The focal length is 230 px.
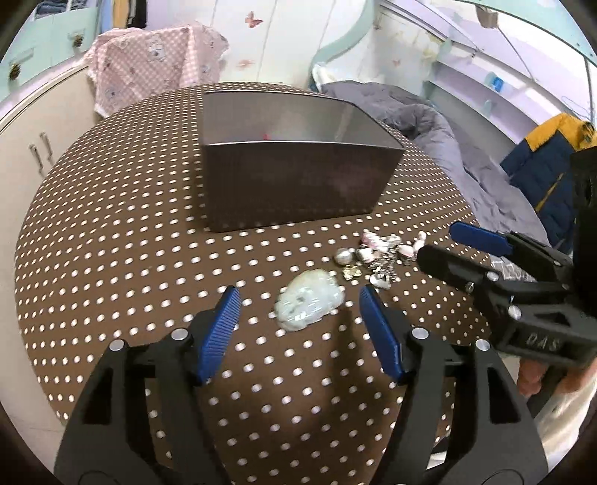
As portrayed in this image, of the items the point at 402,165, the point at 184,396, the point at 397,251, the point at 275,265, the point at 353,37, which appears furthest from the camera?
the point at 353,37

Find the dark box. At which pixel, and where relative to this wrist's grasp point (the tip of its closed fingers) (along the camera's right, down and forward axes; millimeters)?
(295, 160), offset (-2, -74, -4)

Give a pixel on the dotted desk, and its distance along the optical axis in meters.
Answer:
[112, 262], 0.114 meters

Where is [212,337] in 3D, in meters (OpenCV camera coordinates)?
(-0.032, 0.040, 0.075)

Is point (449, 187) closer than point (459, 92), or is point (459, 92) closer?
point (449, 187)

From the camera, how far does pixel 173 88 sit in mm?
710

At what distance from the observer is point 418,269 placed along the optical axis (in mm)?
169

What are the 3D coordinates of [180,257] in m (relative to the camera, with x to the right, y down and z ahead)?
(-0.075, 0.017, 0.131)

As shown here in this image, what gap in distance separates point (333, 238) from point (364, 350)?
0.084 metres

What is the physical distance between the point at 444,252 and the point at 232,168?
127mm

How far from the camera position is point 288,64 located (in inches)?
53.48

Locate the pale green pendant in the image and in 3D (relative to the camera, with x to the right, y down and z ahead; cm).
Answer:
[308, 306], at (0.5, 4.2, 12.3)

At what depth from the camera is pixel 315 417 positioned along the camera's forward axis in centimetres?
8.9

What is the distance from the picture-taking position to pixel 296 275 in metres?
0.143

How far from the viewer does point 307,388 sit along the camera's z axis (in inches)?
3.89

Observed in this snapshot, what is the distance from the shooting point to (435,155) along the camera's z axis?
29.33 inches

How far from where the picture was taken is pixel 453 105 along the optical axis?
1.418 metres

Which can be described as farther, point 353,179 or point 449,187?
point 449,187

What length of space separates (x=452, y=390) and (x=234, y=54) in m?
1.799

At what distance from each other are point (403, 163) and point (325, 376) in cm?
28.6
